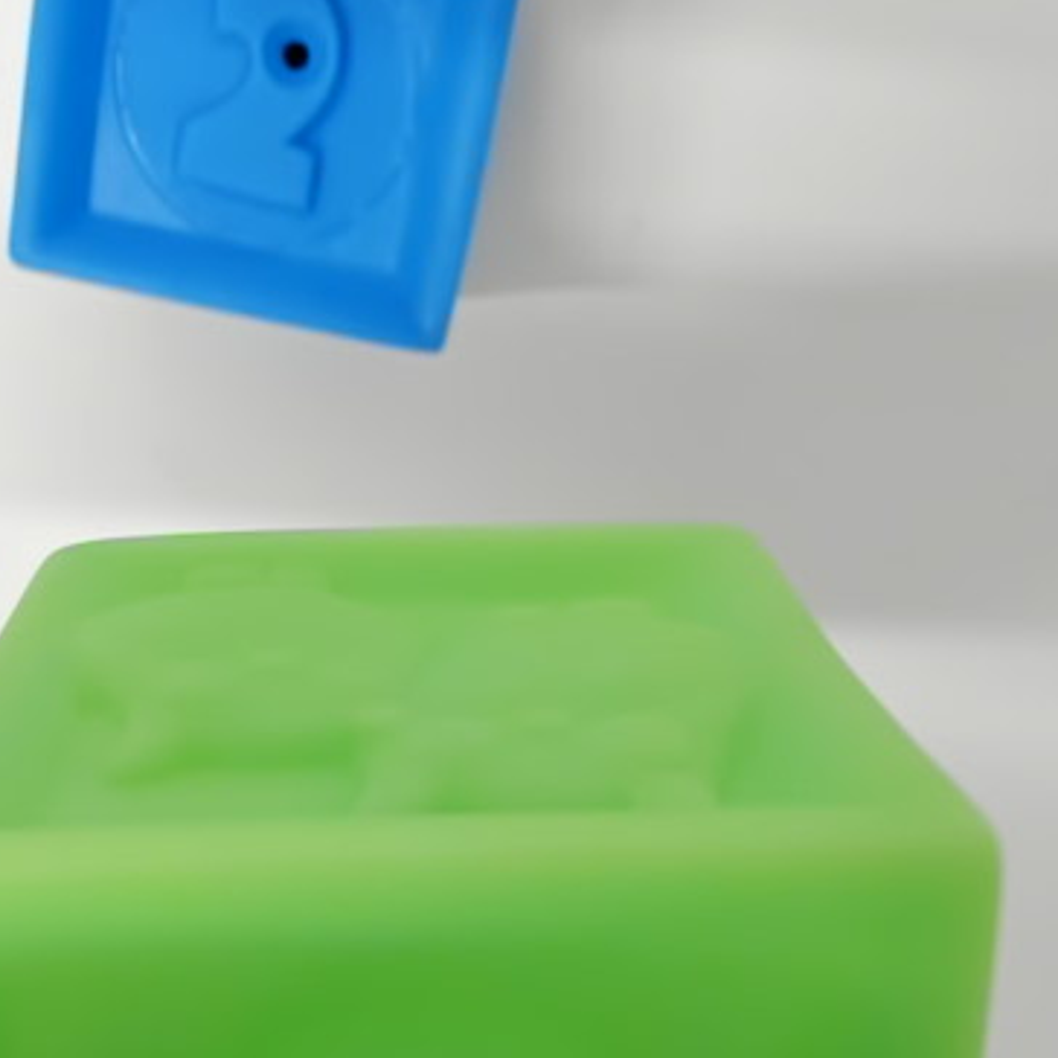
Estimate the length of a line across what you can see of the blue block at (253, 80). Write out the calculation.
True span: about 5.3 cm
Endpoints: (34, 49), (492, 115)
Span in the image = sqrt((492 - 34)^2 + (115 - 49)^2) = 463 px
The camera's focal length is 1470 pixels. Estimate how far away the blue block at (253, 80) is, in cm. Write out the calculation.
Distance = focal length * true span / span in the image = 1470 * 5.3 / 463 = 16.8 cm
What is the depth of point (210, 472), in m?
0.234
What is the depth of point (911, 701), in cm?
24.3
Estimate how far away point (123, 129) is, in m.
0.173
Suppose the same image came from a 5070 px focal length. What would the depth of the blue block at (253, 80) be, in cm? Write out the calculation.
Distance = focal length * true span / span in the image = 5070 * 5.3 / 463 = 58.0 cm
